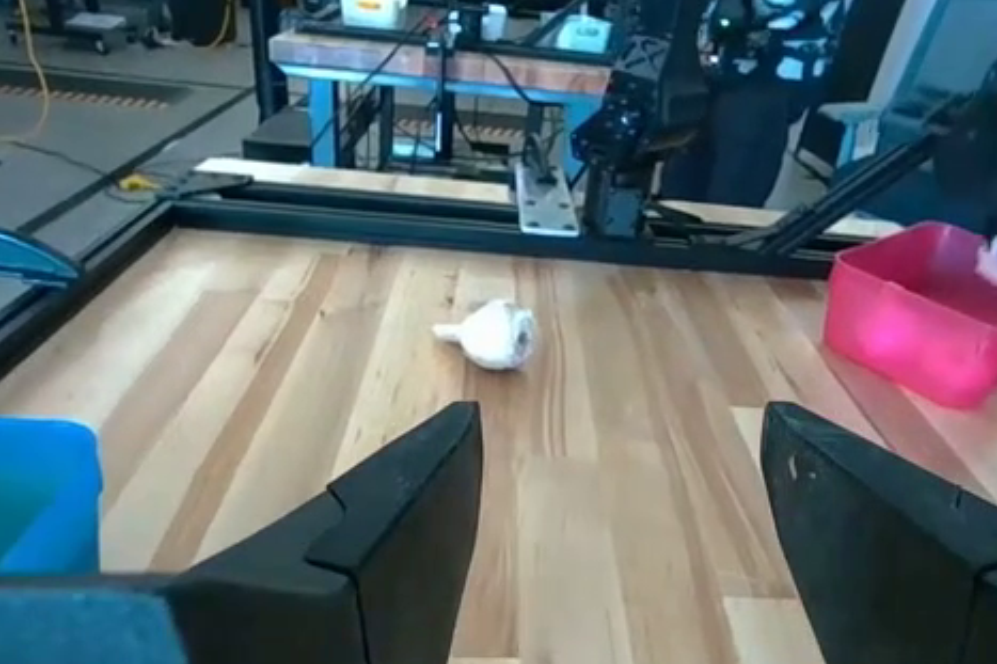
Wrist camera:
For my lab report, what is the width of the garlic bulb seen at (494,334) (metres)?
0.036 m
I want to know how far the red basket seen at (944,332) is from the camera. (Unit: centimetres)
43.5 cm
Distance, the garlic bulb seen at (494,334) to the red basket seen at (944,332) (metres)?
0.283 m
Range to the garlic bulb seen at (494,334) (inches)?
16.2 in
